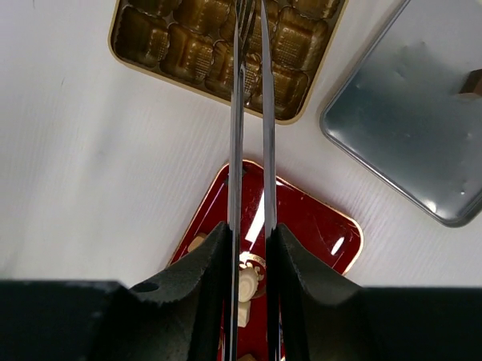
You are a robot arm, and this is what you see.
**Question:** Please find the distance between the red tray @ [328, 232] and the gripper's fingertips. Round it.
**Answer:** 21 cm.

